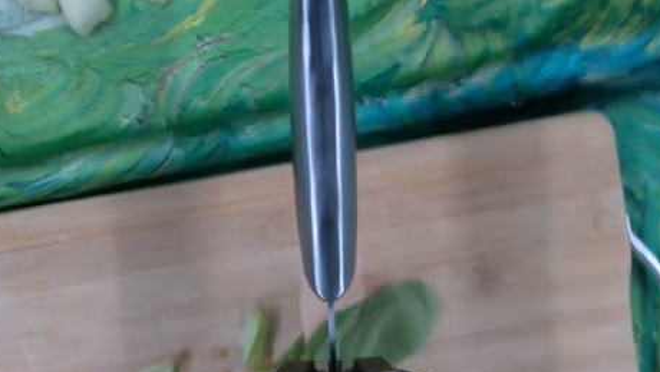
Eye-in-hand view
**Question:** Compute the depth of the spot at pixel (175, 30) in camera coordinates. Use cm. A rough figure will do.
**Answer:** 32 centimetres

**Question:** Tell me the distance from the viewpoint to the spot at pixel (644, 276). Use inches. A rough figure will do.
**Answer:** 13 inches

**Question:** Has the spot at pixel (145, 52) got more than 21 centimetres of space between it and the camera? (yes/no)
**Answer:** Yes

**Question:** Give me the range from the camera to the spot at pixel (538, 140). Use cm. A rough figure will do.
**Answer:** 31 centimetres

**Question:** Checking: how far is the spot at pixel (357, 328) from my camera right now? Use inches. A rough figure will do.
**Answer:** 12 inches

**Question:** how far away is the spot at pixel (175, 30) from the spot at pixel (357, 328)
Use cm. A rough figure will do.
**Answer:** 17 centimetres

